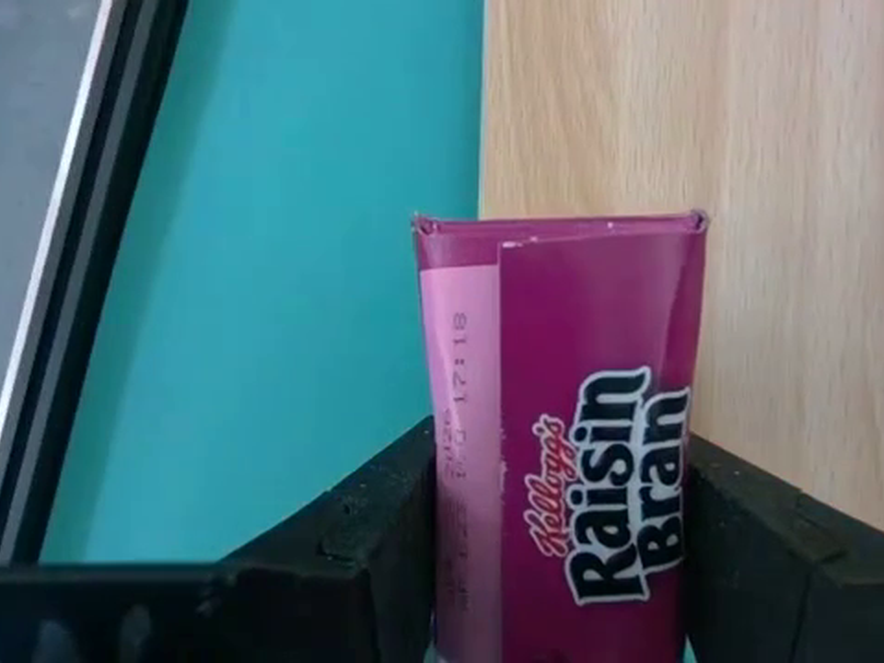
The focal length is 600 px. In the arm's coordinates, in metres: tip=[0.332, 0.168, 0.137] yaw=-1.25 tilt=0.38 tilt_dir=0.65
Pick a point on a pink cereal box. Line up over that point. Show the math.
Pink cereal box: at (564, 424)
Going straight down, the gripper lands at: (549, 441)
Offset right in the picture ≈ 0.003 m
Offset up in the picture ≈ 0.007 m
Picture right, in the arm's axes = (cos(yaw), sin(yaw)) = (cos(-1.25), sin(-1.25)) = (0.315, -0.949)
Picture up, in the arm's axes = (-sin(yaw), cos(yaw)) = (0.949, 0.315)
Move = offset right × picture right + offset up × picture up = 0.003 × (0.315, -0.949) + 0.007 × (0.949, 0.315) = (0.008, -0.001) m
New position = tip + move = (0.332, 0.168) + (0.008, -0.001) = (0.340, 0.167) m
Distance to move = √(0.008² + (-0.001)²) = 0.008 m
Already lined up (within 0.02 m)? 0.008 < 0.02, so yes
